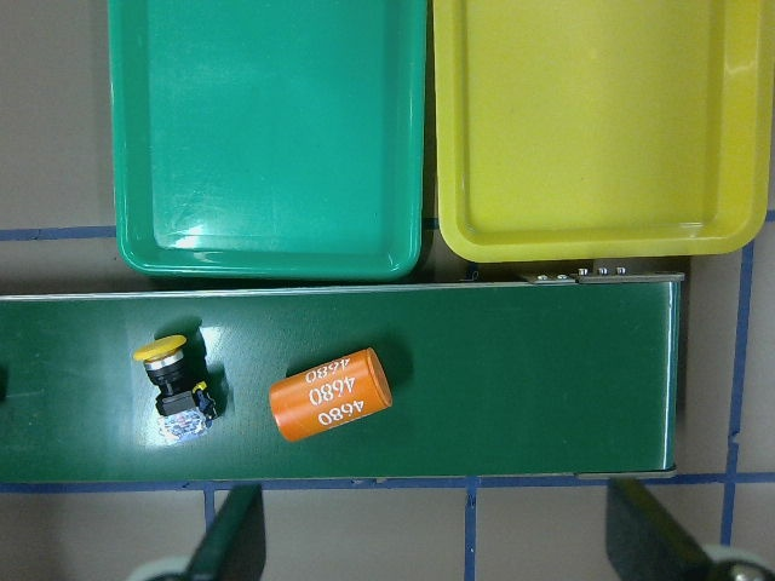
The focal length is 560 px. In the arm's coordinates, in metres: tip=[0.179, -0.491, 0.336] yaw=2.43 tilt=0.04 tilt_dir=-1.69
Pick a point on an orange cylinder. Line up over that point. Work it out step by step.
Orange cylinder: pixel (343, 390)
Going straight down, the gripper lands at: (414, 338)
Error right in the picture ~ -0.053 m
Error up in the picture ~ -0.033 m
Picture right, in the arm's axes = (cos(yaw), sin(yaw)) = (cos(2.43), sin(2.43)) = (-0.757, 0.653)
Picture up, in the arm's axes = (-sin(yaw), cos(yaw)) = (-0.653, -0.757)
Move = error right * picture right + error up * picture up = -0.053 * (-0.757, 0.653) + (-0.033) * (-0.653, -0.757) = (0.062, -0.010) m
Target = tip + move = (0.179, -0.491) + (0.062, -0.010) = (0.241, -0.501) m
Distance to move = sqrt(0.062**2 + (-0.010)**2) = 0.063 m
Lined up already (within 0.02 m)? 0.063 >= 0.02, so no
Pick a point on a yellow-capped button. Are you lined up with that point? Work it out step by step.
Yellow-capped button: pixel (165, 345)
Going straight down, the gripper lands at: (414, 338)
Error right in the picture ~ -0.186 m
Error up in the picture ~ 0.001 m
Picture right, in the arm's axes = (cos(yaw), sin(yaw)) = (cos(2.43), sin(2.43)) = (-0.757, 0.653)
Picture up, in the arm's axes = (-sin(yaw), cos(yaw)) = (-0.653, -0.757)
Move = error right * picture right + error up * picture up = -0.186 * (-0.757, 0.653) + 0.001 * (-0.653, -0.757) = (0.140, -0.122) m
Target = tip + move = (0.179, -0.491) + (0.140, -0.122) = (0.319, -0.613) m
Distance to move = sqrt(0.140**2 + (-0.122)**2) = 0.186 m
Lined up (within 0.02 m)? 0.186 >= 0.02, so no
